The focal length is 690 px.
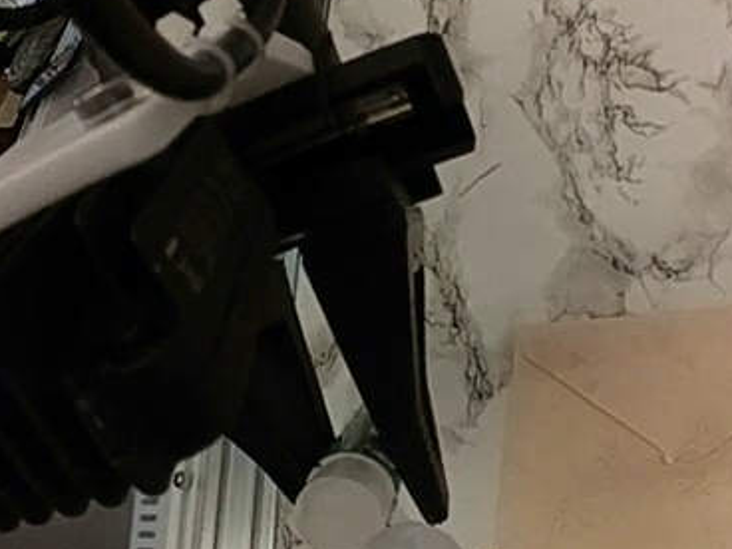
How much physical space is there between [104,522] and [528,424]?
1.001ft

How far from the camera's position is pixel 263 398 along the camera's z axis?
5.74 inches

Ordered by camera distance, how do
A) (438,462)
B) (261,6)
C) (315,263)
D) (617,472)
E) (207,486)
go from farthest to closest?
(207,486)
(617,472)
(438,462)
(315,263)
(261,6)

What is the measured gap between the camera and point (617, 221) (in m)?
0.300

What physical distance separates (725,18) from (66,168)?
1.138 ft

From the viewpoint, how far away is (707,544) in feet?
0.719

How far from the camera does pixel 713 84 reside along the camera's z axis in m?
0.298

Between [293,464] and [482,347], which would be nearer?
[293,464]

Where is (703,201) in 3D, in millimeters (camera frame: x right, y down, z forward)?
(149, -32, 279)

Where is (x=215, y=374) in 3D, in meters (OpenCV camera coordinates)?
(-0.014, 0.009, 0.061)

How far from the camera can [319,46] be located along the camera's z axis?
0.143m

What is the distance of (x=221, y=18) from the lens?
84 mm

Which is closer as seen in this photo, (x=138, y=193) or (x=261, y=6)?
(x=138, y=193)

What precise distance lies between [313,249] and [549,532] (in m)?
0.186

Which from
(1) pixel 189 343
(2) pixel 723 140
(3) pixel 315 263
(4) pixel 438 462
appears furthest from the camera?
(2) pixel 723 140

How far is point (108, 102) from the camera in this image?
0.068 m

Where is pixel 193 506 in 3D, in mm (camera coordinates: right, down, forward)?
(-102, 136, 382)

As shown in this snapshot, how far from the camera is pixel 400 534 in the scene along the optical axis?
104 mm

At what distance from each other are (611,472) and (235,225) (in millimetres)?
223

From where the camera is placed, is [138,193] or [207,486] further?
[207,486]

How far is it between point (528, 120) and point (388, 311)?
10.03 inches

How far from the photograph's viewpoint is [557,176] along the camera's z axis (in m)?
0.331

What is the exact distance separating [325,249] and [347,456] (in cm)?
4.3
